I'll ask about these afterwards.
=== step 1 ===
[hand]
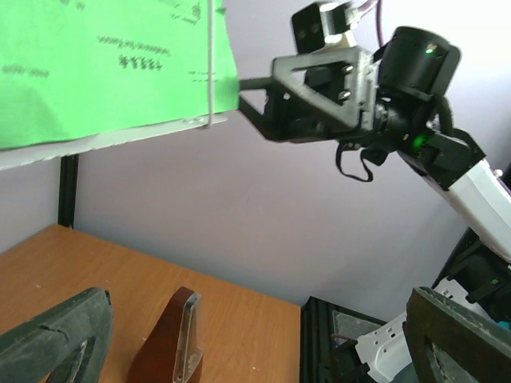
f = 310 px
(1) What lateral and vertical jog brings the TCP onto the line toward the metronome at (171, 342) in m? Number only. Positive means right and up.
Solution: (-0.125, -0.323)
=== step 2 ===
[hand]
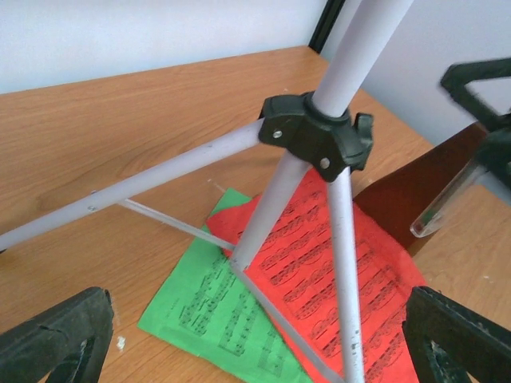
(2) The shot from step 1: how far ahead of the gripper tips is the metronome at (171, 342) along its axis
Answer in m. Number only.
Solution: 0.251
